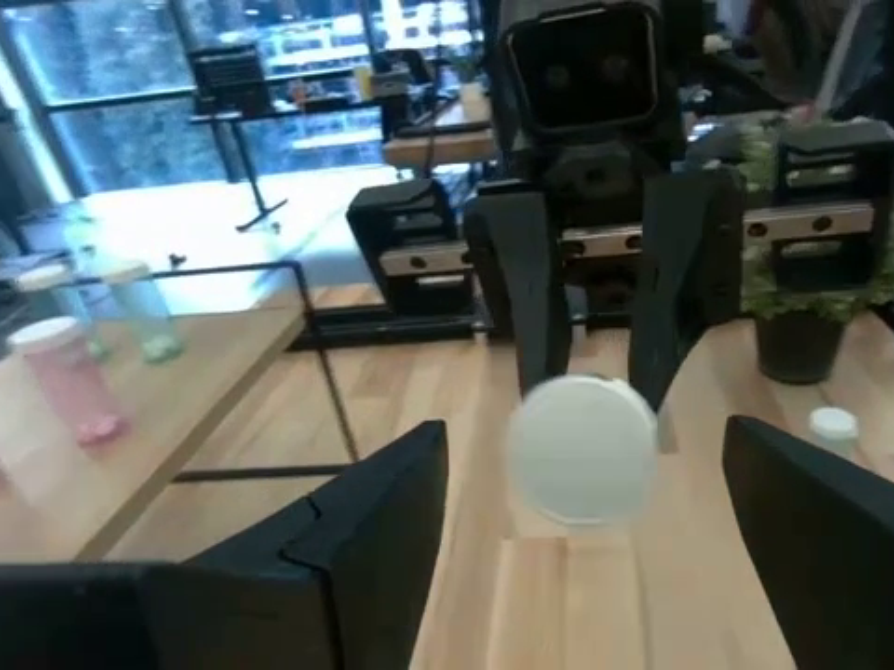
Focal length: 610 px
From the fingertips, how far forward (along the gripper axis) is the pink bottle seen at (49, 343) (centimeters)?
16.4 cm or so.
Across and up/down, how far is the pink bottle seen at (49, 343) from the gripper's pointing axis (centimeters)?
The gripper should go 23.5 cm left and 4.1 cm down.
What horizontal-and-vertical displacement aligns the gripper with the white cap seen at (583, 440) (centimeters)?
It needs 0.1 cm left and 0.3 cm up.
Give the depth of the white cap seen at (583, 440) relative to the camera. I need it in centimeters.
Roughly 10.5 cm.
